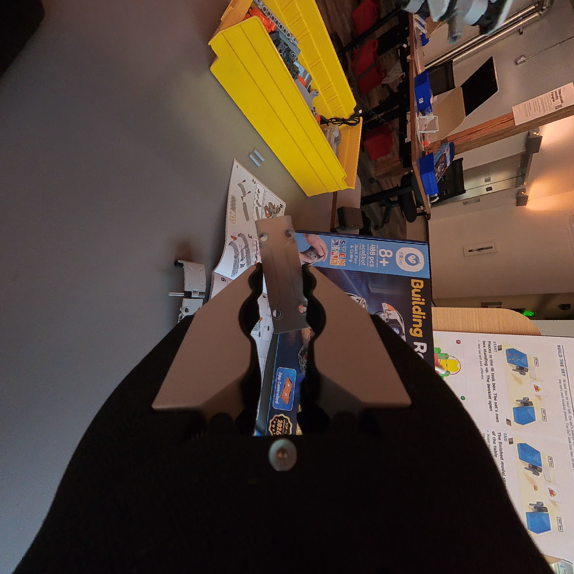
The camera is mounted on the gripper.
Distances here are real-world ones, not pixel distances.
Distance (the point at (541, 426), the point at (158, 399)) - 51 cm
depth to the point at (262, 421) - 36 cm
the point at (10, 63) distance from viewpoint - 18 cm
lens-to-point at (511, 63) distance - 464 cm
camera range to the point at (541, 426) - 34 cm
